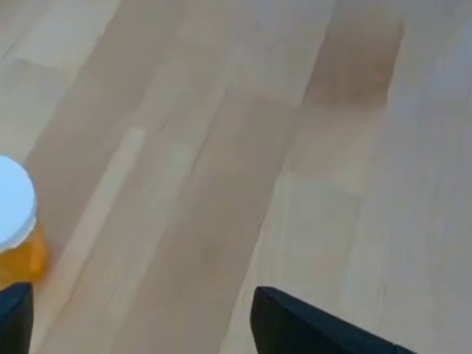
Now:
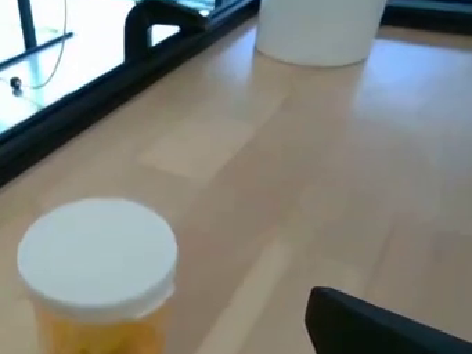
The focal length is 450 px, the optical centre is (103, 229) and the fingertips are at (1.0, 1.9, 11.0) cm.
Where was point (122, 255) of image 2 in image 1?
out of view
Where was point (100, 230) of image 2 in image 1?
out of view
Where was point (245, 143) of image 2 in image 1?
[109, 20]
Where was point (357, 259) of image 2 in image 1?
[191, 134]
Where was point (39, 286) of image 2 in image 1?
out of view
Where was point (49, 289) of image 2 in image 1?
out of view
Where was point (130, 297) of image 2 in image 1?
[7, 238]
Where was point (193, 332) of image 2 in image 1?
[69, 216]
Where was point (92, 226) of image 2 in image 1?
out of view
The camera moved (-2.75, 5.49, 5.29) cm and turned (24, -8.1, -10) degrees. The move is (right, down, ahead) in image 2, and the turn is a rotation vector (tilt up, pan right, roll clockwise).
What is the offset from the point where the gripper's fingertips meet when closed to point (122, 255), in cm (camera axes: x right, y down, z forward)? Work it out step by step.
In image 1: out of view, so can't triangulate
Estimated depth: about 12.6 cm
Right of the camera = (x - centre x) * depth / focal length = (122 - 103) * 12.6 / 450 = 0.5 cm
Down from the camera = (y - centre y) * depth / focal length = (255 - 229) * 12.6 / 450 = 0.7 cm
From the fingertips = (right, down, depth) - fingertips = (0.5, 0.7, 12.6) - (1.0, 1.9, 11.0) = (-0.5, -1.2, 1.6) cm
If I closed now, would that point be between the fingertips? no
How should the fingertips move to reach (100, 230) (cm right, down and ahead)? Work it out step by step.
In image 1: out of view, so can't triangulate
Estimated depth: about 13.5 cm
Right of the camera = (x - centre x) * depth / focal length = (100 - 103) * 13.5 / 450 = -0.1 cm
Down from the camera = (y - centre y) * depth / focal length = (230 - 229) * 13.5 / 450 = 0.0 cm
From the fingertips = (right, down, depth) - fingertips = (-0.1, 0.0, 13.5) - (1.0, 1.9, 11.0) = (-1.1, -1.9, 2.5) cm
If I closed now, would that point be between the fingertips? no
